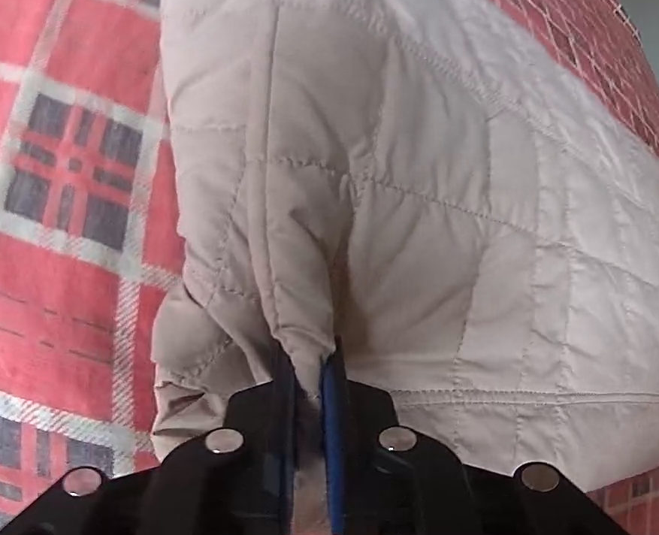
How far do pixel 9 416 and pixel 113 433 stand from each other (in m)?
0.031

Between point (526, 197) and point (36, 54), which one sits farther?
point (526, 197)

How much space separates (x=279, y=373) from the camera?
102 millimetres

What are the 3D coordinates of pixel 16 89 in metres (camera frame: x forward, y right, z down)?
(0.119, -0.104, -0.057)

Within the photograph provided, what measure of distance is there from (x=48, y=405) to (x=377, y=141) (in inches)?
5.25

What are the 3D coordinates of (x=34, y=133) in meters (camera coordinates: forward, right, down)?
(0.120, -0.094, -0.041)

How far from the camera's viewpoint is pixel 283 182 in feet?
0.414

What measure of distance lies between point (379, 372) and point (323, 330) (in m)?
0.037

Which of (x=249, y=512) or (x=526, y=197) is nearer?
(x=249, y=512)

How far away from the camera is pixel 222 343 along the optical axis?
116 mm

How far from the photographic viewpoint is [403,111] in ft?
0.545

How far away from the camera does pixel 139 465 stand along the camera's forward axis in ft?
0.375

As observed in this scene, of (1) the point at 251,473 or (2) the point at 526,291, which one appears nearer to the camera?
(1) the point at 251,473

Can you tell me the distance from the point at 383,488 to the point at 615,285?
225 millimetres

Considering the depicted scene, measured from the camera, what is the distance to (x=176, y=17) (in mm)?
147

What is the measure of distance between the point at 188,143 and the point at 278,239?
0.046 meters

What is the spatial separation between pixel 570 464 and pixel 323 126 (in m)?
0.180

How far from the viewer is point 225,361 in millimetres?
116

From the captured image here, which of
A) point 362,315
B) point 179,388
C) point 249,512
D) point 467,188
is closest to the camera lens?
point 249,512

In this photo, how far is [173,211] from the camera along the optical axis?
0.463 feet

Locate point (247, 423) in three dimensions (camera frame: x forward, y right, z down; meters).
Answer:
(0.086, -0.016, 0.031)

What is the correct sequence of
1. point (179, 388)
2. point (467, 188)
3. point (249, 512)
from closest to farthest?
point (249, 512)
point (179, 388)
point (467, 188)

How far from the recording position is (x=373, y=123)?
155 millimetres
